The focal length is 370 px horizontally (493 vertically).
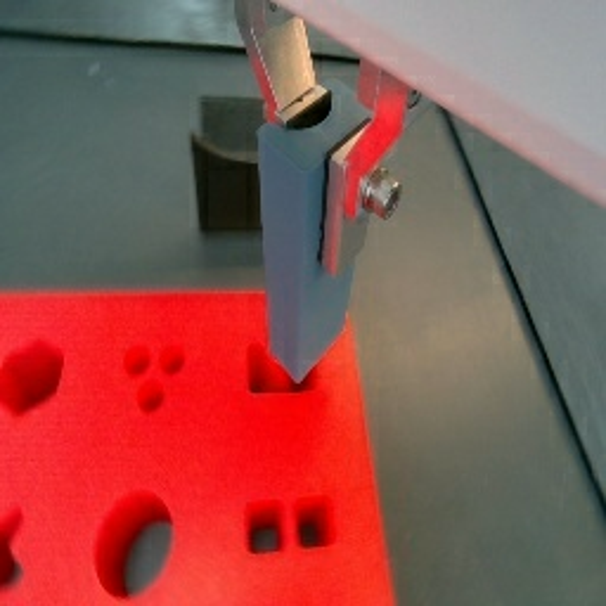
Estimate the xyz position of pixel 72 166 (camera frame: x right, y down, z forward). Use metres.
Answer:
(-0.213, -0.099, 0.351)

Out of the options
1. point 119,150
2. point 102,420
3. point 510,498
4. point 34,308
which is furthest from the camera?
point 119,150

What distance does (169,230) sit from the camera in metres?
0.328

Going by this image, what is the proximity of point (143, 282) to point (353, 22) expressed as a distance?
0.875ft

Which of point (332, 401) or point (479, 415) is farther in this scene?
point (479, 415)

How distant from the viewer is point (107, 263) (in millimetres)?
305

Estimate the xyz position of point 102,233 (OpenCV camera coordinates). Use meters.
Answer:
(-0.167, -0.047, 0.319)

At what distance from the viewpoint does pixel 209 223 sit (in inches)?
12.88

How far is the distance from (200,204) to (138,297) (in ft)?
0.330

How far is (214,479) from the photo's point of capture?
0.628 feet

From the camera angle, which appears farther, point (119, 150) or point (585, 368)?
point (119, 150)

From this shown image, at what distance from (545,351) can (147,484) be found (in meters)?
0.310

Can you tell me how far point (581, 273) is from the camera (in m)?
0.307

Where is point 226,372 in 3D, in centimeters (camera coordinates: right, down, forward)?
(-4.1, 3.0, 21.9)

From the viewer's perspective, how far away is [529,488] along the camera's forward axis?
0.258m

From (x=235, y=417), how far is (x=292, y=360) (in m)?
0.047

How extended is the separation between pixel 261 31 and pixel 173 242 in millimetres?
230

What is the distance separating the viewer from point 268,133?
0.414 ft

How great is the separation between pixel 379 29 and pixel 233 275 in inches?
10.00

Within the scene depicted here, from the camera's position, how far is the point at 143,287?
29.9 cm

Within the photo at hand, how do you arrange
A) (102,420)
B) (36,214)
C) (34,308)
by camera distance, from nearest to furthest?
(102,420) < (34,308) < (36,214)

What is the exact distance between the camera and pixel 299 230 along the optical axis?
13.3 cm

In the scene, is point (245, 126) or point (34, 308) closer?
point (34, 308)
